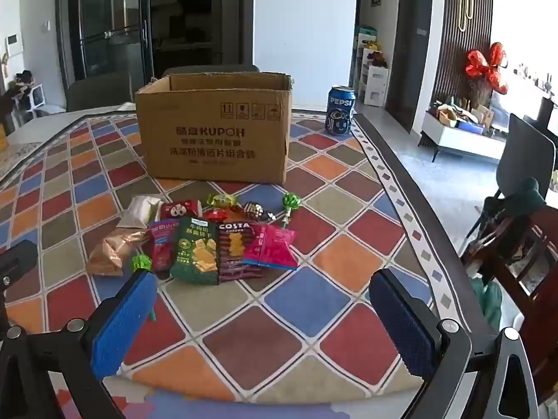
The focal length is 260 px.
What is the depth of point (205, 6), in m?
2.784
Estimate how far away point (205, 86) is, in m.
0.444
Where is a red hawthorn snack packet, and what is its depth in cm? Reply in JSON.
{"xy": [270, 249], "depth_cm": 25.8}
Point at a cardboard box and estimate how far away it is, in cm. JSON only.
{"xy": [204, 126], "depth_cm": 34.6}
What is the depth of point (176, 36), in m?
3.033
